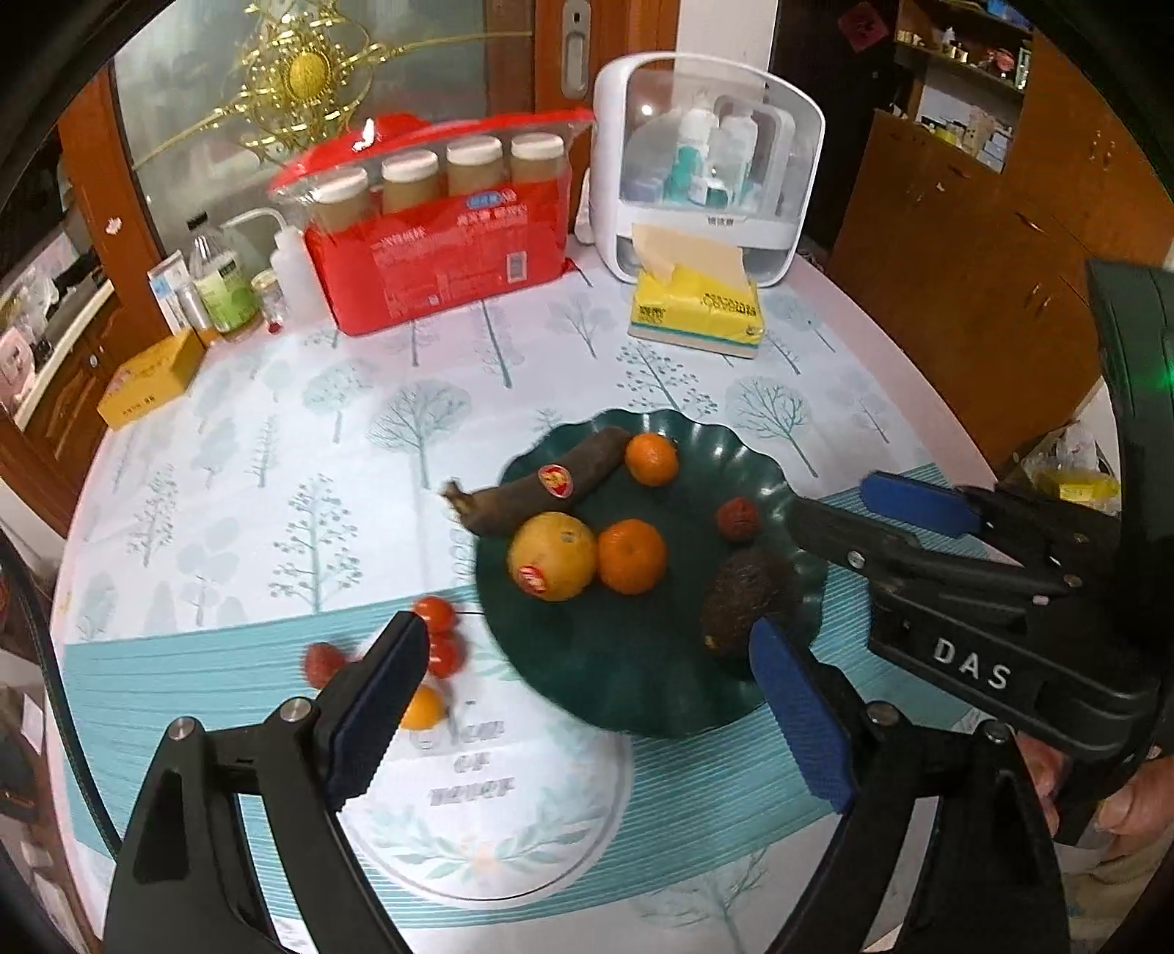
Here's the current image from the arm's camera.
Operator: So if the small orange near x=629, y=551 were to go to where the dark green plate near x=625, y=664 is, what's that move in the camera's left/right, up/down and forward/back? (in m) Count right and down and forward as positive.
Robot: (-0.002, 0.071, -0.002)
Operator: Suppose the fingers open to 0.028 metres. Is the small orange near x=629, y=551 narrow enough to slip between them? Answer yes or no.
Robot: no
